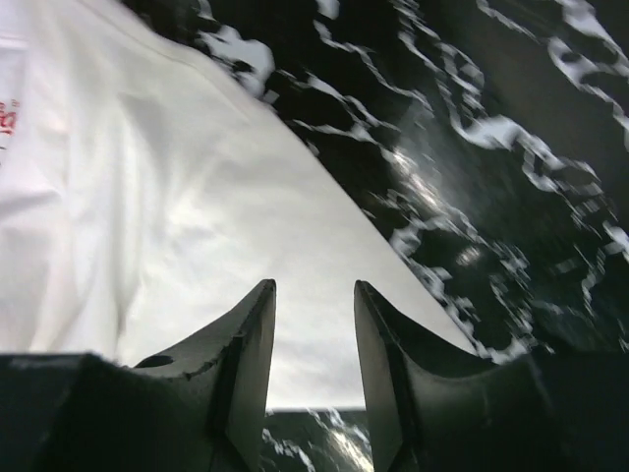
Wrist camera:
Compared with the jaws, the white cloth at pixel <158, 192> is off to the left.
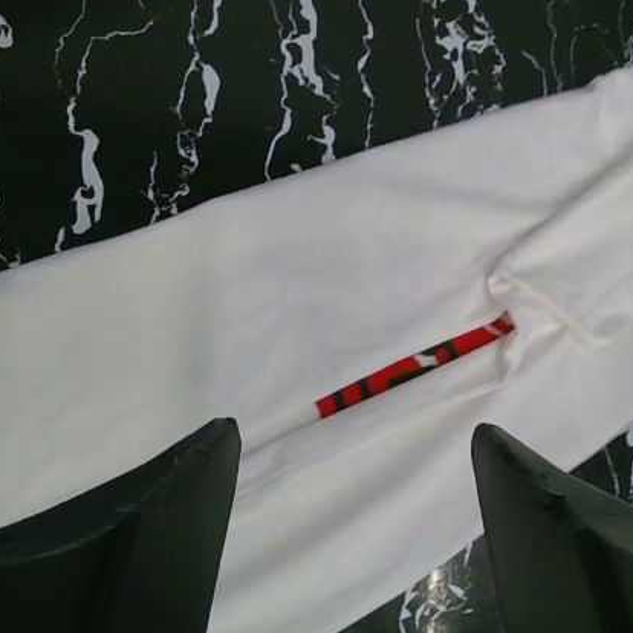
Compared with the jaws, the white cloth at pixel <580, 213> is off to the right.
